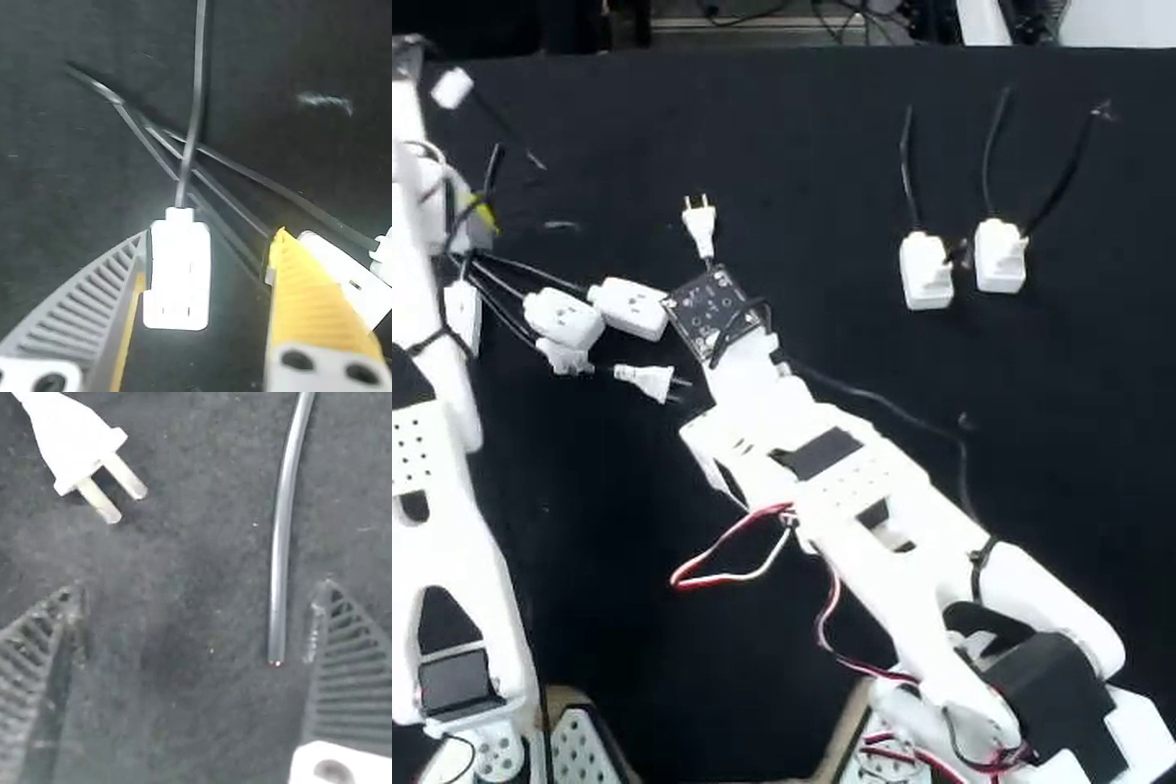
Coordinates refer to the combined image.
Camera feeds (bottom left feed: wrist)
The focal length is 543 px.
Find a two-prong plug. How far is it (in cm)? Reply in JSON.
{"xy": [75, 444], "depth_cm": 14.5}
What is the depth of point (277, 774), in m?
0.149
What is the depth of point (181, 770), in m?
0.149
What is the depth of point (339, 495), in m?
0.161
